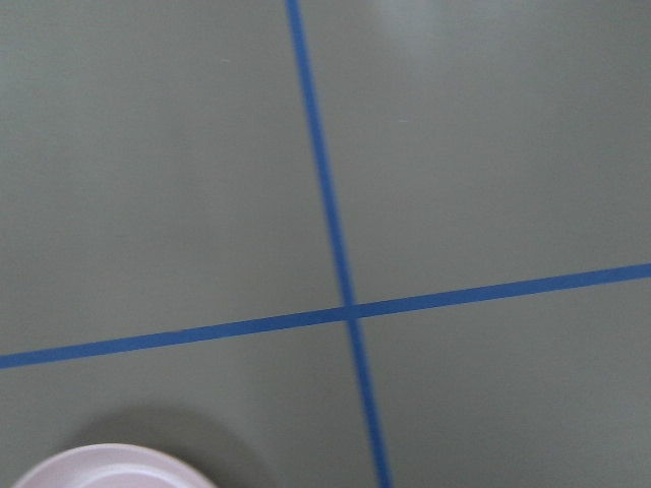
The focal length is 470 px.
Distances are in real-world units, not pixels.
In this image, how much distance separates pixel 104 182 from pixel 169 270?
9.2 centimetres

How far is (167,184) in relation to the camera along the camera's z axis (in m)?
0.382

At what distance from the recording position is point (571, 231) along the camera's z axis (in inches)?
13.82

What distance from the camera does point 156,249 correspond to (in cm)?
38.0

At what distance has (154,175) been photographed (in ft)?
1.256

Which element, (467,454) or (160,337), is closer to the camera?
(467,454)

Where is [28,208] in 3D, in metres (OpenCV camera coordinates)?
(-0.247, -0.031, 0.392)

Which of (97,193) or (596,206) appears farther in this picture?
(97,193)

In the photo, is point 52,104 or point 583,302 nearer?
point 583,302

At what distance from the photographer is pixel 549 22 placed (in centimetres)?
35.9

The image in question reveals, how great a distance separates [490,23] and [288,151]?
0.606 feet

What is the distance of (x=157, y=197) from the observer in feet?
1.253

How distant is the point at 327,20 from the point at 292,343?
256mm

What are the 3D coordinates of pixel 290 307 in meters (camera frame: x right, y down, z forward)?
(-0.027, 0.048, 0.368)

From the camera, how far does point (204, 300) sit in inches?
14.76

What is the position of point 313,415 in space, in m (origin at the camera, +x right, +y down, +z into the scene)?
(-0.009, 0.130, 0.362)

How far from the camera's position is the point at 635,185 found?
0.348 meters

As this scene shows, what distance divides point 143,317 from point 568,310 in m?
0.327

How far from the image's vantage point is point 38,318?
0.387 metres

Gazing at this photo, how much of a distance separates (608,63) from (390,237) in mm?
210

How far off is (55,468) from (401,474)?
261 millimetres
